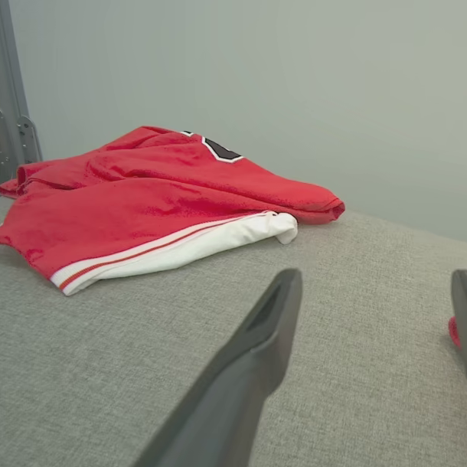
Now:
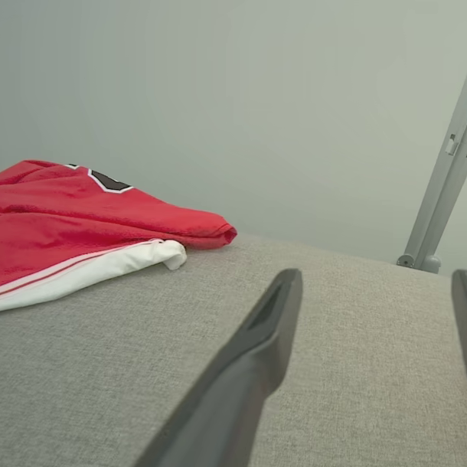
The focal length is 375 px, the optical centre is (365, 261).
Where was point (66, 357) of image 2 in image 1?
[190, 330]
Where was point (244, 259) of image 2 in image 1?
[352, 237]
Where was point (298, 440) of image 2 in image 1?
[433, 450]
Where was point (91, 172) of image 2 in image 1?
[204, 140]
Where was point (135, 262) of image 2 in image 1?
[252, 234]
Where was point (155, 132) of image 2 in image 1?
[254, 103]
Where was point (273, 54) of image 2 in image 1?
[378, 19]
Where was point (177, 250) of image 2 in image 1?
[290, 224]
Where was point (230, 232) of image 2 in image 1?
[339, 207]
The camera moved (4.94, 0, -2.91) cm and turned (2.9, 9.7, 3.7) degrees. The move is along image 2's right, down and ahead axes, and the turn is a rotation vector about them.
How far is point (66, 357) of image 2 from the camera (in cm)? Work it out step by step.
Match in image 1: (190, 330)
Lens distortion: too large to triangulate
Depth by eye ≈ 22.9 cm
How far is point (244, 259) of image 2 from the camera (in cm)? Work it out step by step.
Match in image 1: (352, 237)
Lens distortion: small
Without the rotation = (352, 237) rotated by (-2.9, -9.7, -3.7) degrees = (287, 259)
Shift in x = 287 − 244 = 43 px
Pixels from centre = 287 − 365 = -78 px
Depth = (focal length × move right − pixels from centre × move ahead) ÷ shift = (375 × 4.94 − (-78) × (-2.91)) ÷ 43 = (1852.5 − 226.98) ÷ 43 = 1625.52 ÷ 43 = 37.8 cm
